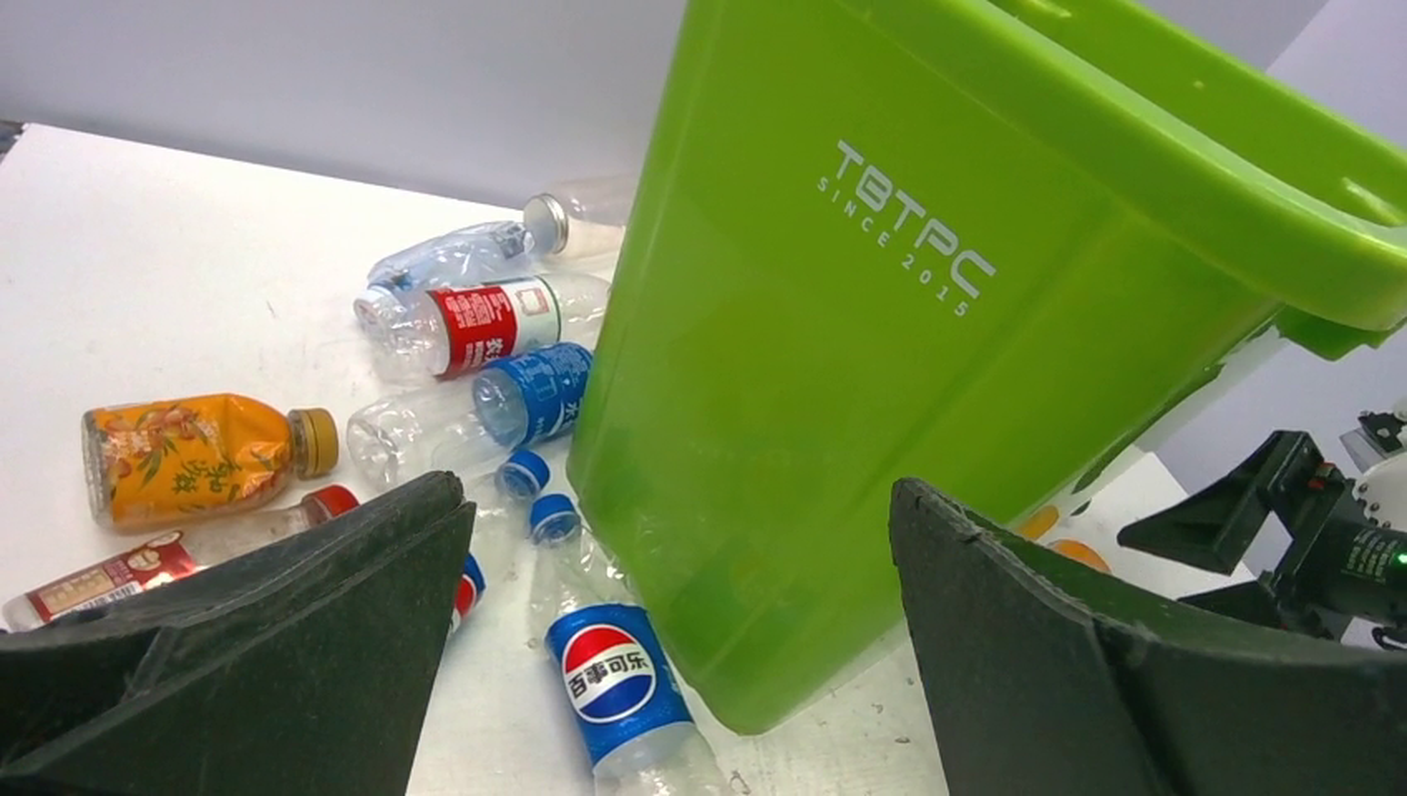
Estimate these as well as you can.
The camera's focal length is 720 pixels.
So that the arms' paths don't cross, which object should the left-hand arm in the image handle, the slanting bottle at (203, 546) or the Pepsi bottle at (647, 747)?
The slanting bottle
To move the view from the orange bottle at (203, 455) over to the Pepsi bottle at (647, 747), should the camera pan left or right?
Right
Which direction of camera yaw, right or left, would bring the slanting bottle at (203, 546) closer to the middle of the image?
Left
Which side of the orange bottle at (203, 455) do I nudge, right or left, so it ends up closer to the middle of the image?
Left
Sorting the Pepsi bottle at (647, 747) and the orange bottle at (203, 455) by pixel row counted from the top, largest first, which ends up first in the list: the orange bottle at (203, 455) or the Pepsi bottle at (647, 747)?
The Pepsi bottle
